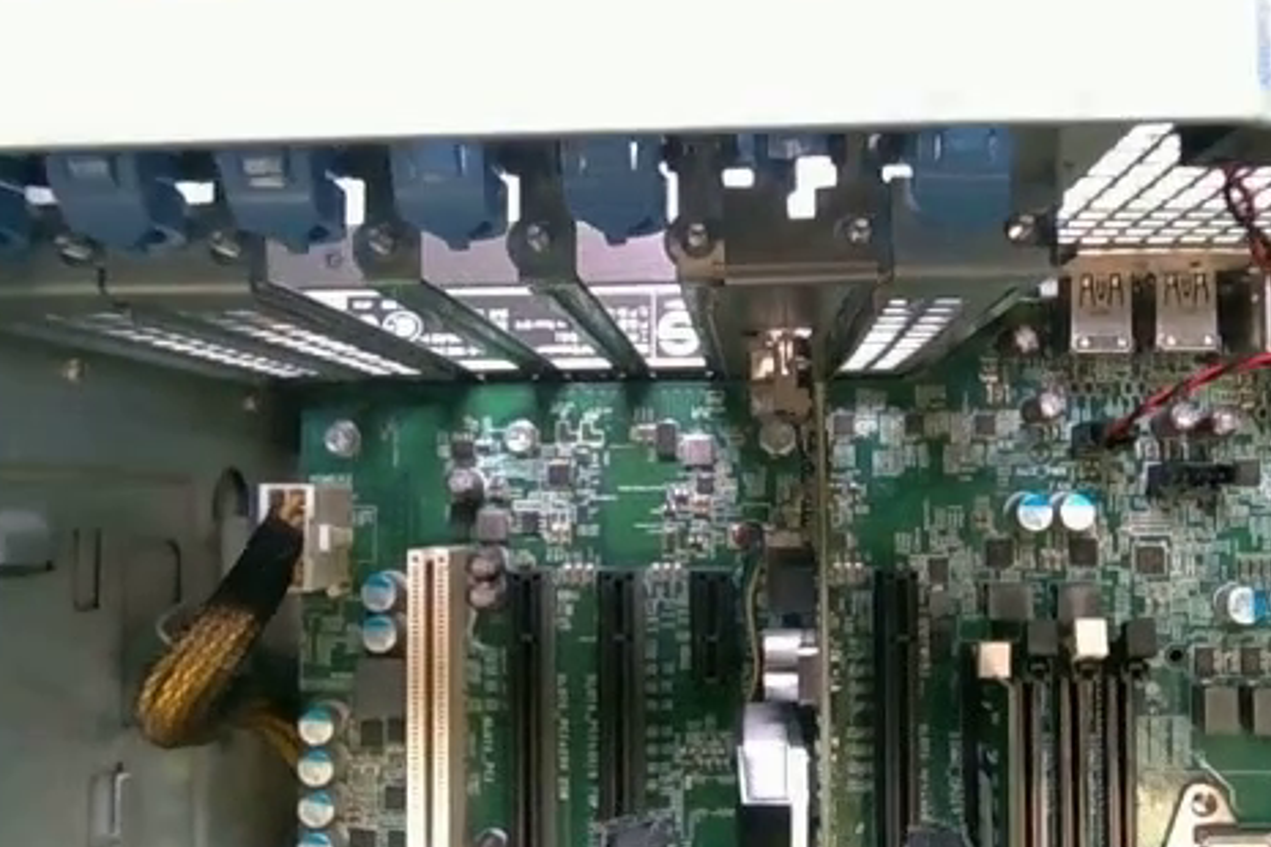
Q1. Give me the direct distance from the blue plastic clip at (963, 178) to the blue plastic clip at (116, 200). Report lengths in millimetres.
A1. 100

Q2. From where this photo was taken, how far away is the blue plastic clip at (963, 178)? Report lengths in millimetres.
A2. 123

